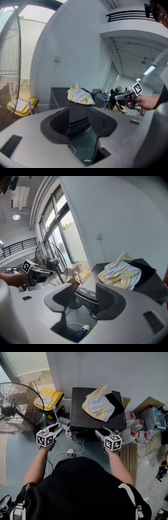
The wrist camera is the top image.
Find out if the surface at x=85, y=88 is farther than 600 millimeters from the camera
yep
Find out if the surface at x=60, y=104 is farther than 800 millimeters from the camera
nope
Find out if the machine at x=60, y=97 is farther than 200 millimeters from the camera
yep
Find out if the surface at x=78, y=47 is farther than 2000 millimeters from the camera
nope
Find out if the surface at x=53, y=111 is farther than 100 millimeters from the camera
nope
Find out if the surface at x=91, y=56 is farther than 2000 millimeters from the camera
nope
